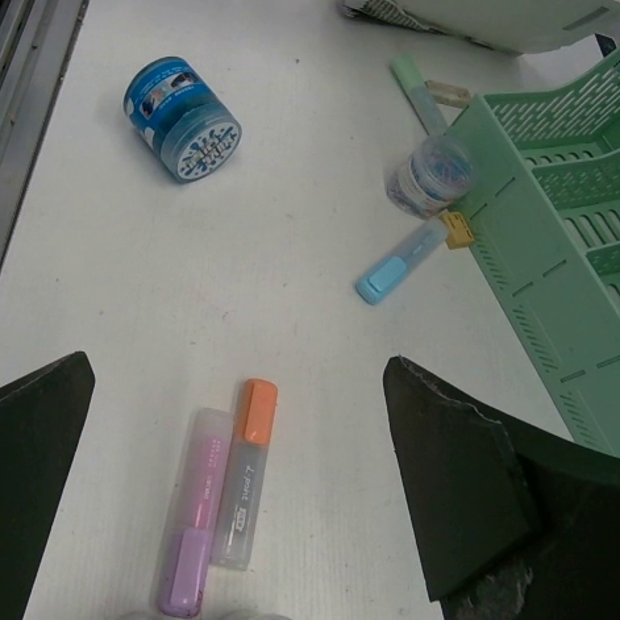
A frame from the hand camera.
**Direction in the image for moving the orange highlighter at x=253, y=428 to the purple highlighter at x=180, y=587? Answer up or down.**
Down

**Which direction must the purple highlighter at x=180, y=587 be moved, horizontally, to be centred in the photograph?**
Right

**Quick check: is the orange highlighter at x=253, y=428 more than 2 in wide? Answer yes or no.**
No

